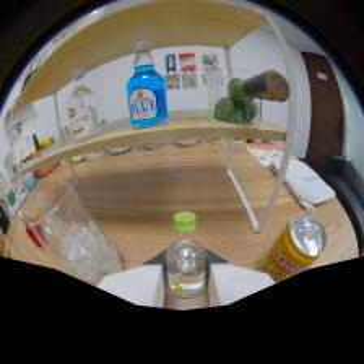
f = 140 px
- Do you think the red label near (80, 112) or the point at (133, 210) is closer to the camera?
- the red label near (80, 112)
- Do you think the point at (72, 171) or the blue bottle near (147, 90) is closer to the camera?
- the blue bottle near (147, 90)
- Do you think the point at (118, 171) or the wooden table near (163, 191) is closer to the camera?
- the wooden table near (163, 191)
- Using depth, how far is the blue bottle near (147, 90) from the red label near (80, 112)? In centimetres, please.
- 8.3 centimetres
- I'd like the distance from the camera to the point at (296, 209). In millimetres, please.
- 220 millimetres
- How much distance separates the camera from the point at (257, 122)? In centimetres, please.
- 11.4 centimetres
